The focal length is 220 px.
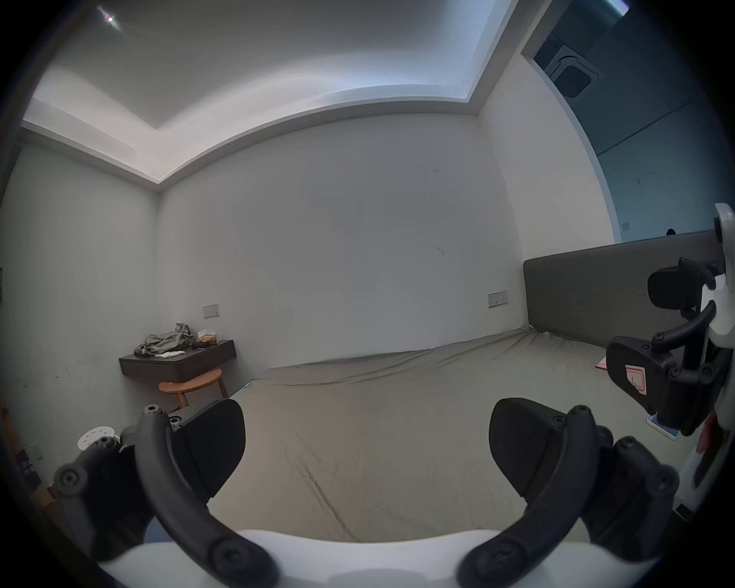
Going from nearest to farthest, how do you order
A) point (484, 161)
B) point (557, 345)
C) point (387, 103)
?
1. point (557, 345)
2. point (387, 103)
3. point (484, 161)

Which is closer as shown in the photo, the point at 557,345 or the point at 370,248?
the point at 557,345

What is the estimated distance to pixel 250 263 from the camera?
1.447 m

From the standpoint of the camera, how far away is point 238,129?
1.307 metres

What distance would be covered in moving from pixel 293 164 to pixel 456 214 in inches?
50.30

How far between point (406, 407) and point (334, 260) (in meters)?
1.017

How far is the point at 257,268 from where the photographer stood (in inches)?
56.99

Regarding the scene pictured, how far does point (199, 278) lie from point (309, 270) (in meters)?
0.999

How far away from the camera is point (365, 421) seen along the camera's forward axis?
2.329 feet

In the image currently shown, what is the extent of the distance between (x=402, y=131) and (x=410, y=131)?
5.8 cm

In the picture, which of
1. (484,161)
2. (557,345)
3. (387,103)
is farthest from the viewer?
(484,161)

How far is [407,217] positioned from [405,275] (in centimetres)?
40.2

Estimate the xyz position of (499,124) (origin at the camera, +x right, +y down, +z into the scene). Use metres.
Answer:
(1.029, -1.330, 1.141)

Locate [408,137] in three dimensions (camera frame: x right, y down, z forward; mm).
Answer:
(313, -1222, 1382)

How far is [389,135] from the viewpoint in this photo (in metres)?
1.385

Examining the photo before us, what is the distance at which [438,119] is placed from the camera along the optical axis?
1366mm

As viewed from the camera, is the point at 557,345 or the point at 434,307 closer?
the point at 557,345

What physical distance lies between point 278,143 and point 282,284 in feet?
3.858

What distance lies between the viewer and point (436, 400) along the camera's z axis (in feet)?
2.522

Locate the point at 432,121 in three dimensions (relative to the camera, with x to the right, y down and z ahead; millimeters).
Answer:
(529, -1433, 1369)

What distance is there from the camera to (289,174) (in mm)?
1415

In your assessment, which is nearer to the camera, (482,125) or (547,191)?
(547,191)

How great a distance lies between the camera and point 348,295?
143.6cm
